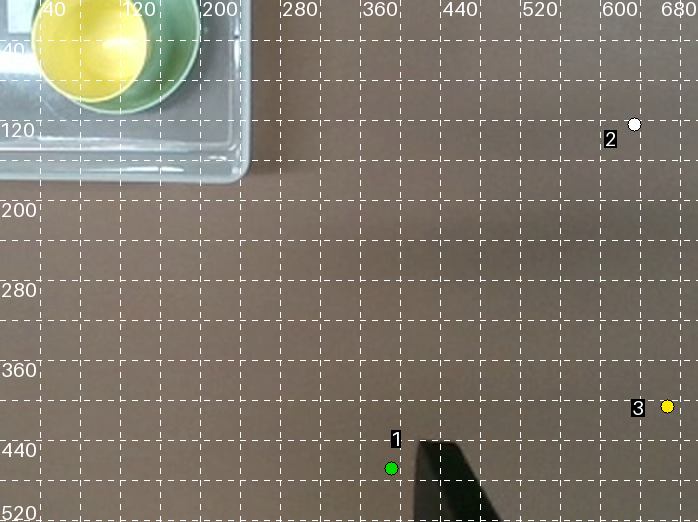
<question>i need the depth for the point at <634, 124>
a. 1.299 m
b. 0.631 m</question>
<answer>b</answer>
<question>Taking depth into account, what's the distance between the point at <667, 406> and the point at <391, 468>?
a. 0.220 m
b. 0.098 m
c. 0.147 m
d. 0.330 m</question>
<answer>a</answer>
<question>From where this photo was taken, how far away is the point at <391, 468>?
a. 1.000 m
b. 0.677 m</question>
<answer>b</answer>
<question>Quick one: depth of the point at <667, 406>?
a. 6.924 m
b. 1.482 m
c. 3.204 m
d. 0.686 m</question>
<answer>d</answer>
